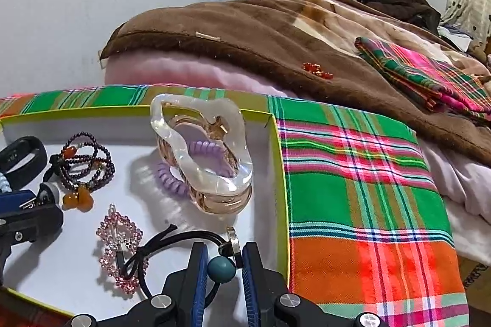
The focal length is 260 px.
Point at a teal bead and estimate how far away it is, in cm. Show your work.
Position in the image: (220, 269)
Edges: (210, 259), (230, 280)
Span in the image = sqrt((230 - 210)^2 + (280 - 259)^2) = 29 px
Physical span: about 1.3 cm
Distance from the camera = focal length * physical span / span in the image = 260 * 1.3 / 29 = 11.7 cm
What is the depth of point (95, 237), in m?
0.148
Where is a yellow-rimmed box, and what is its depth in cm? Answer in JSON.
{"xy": [57, 272], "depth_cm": 13.0}
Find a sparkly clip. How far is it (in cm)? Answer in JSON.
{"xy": [218, 194], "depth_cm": 12.6}
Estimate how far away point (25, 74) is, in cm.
68.0
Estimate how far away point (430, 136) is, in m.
0.288
